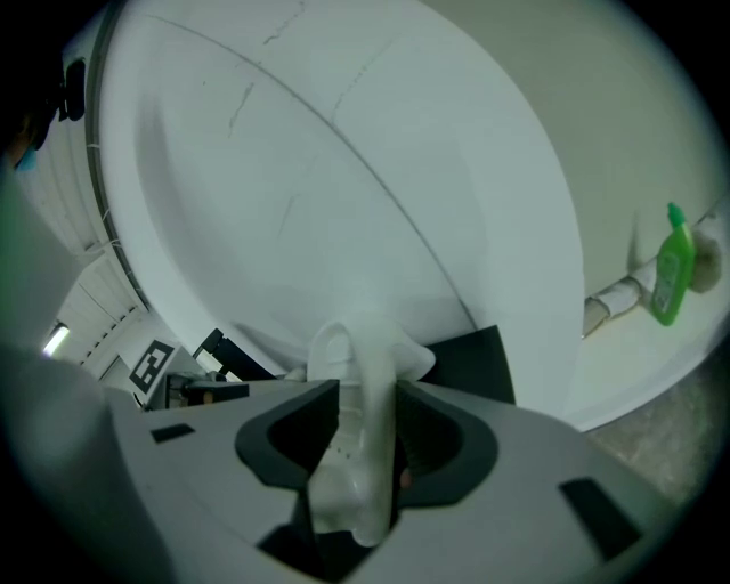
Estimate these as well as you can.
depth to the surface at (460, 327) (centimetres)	13.7
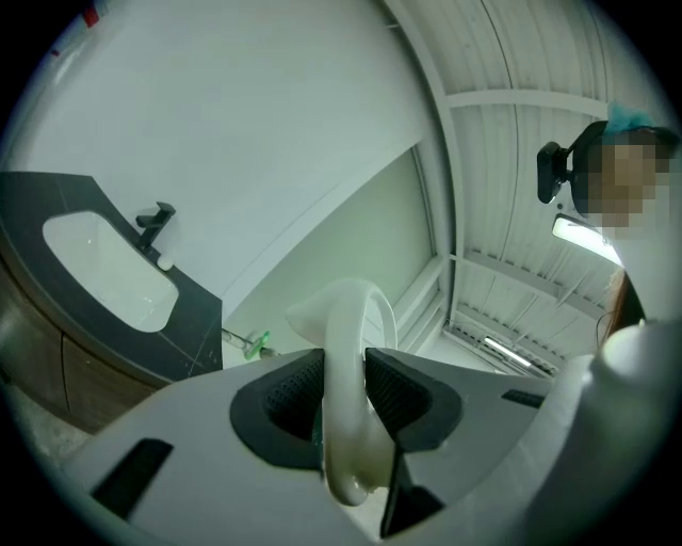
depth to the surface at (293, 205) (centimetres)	68.0
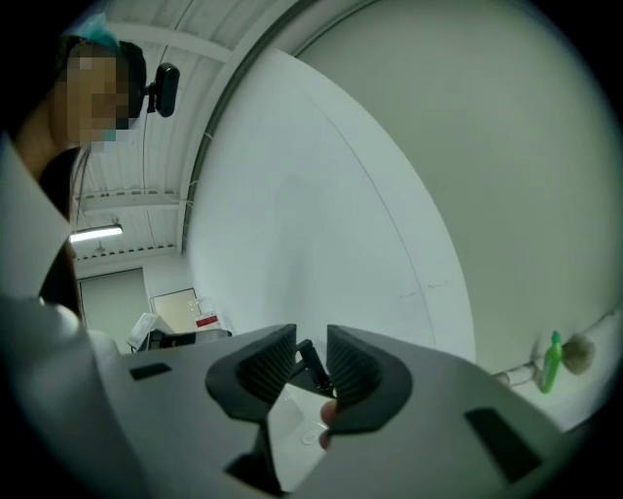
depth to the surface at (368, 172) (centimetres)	31.4
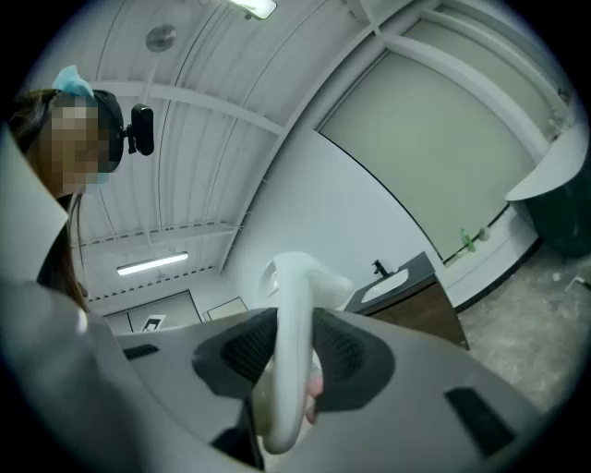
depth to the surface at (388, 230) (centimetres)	111.0
